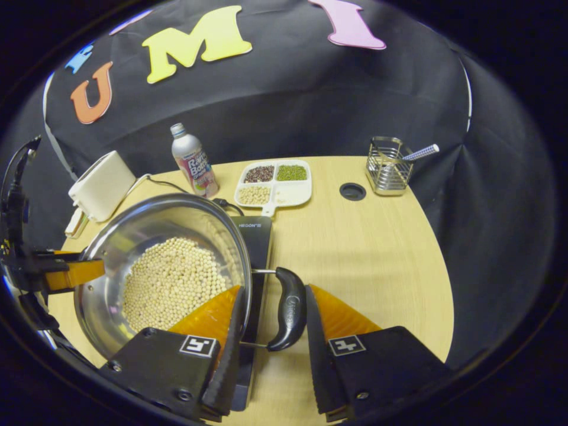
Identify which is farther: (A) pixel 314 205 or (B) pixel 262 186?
(B) pixel 262 186

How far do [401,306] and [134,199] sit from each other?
71.9 cm

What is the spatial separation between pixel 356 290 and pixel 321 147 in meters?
0.48

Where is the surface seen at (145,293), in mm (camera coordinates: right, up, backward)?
(-190, -128, -189)

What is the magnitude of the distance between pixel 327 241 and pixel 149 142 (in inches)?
27.84

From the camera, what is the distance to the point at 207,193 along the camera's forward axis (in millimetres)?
408

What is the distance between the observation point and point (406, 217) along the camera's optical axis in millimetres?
300

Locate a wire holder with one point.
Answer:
[388, 156]

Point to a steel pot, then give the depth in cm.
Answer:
(145, 225), 22.5 cm

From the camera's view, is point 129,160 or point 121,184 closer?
point 121,184

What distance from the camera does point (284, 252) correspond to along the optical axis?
11.16 inches

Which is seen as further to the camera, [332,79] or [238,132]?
[238,132]

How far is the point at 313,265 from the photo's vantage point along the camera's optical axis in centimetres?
26.3

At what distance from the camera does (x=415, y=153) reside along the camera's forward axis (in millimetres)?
244

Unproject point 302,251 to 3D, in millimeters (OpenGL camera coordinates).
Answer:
(28, -66, -281)

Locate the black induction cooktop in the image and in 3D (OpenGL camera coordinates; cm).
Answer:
[255,237], at (-3.9, -3.9, -26.1)

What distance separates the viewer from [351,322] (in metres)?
0.09

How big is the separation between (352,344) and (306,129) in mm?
571

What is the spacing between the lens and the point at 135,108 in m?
0.41

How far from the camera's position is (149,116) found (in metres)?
0.45
